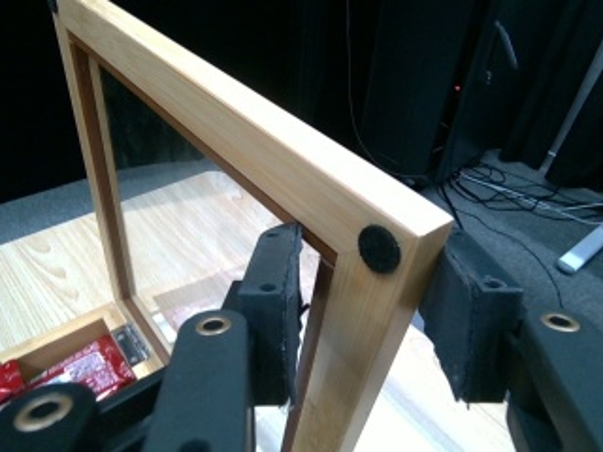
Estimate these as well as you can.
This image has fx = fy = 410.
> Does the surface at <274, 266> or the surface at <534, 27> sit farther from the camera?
The surface at <534, 27>.
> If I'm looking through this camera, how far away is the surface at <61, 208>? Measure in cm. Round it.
146 centimeters.
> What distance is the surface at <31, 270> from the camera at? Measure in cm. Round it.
45 centimeters.
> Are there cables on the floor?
Yes, there are dark cables lying on the floor.
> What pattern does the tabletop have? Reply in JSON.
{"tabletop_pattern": "wood grain"}
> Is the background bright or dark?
The background is mostly dark, while the table and wooden frame are well lit.
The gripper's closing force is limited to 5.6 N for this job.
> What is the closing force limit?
5.6 N
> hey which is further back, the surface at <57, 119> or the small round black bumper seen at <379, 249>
The surface at <57, 119>.
